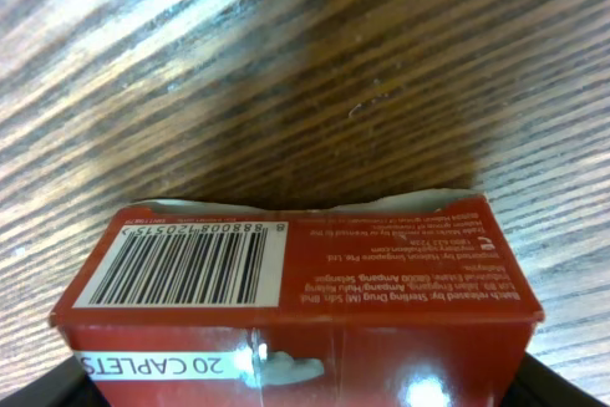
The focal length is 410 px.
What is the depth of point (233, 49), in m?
0.063
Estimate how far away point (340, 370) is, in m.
0.060
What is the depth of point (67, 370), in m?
0.063
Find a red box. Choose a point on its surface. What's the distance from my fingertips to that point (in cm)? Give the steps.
Where the fingertips would meet: at (299, 329), depth: about 9.5 cm
Red box: at (346, 308), depth: about 5.7 cm
Ahead = object depth - fingertip depth = 5.7 - 9.5 = -3.8 cm
Right of the fingertips: about 0.7 cm
Down from the fingertips: about -1.7 cm
Distance = sqrt(ahead^2 + right^2 + down^2) = sqrt((-3.8)^2 + 0.7^2 + (-1.7)^2) = 4.2 cm
